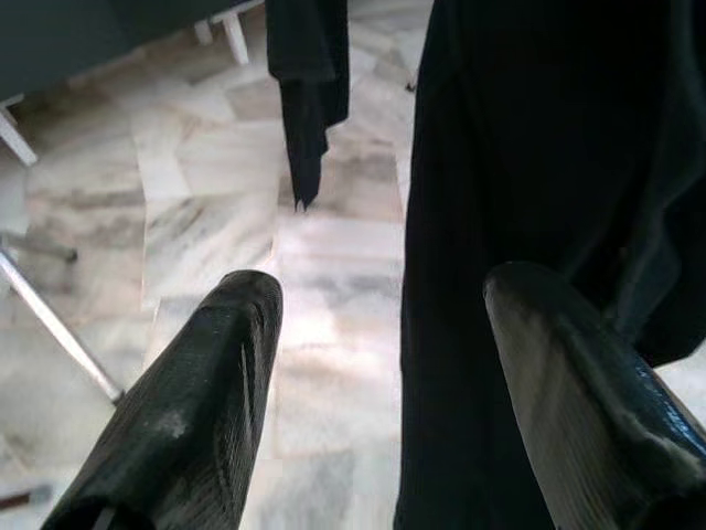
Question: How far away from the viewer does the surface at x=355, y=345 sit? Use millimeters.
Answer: The range from the camera to the surface at x=355, y=345 is 842 mm.

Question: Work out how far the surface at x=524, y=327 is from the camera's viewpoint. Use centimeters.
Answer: In this image, the depth of the surface at x=524, y=327 is roughly 7.9 cm.

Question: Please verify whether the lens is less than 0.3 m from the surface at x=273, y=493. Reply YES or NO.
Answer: NO

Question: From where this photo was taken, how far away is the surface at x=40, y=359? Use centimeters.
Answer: The range from the camera to the surface at x=40, y=359 is 86.4 cm.

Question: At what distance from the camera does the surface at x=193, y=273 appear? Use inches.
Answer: Relative to the camera, the surface at x=193, y=273 sits at a depth of 37.9 in.

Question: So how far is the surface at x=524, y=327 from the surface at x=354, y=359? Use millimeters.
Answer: The estimated distance from the surface at x=354, y=359 to the surface at x=524, y=327 is 766 mm.

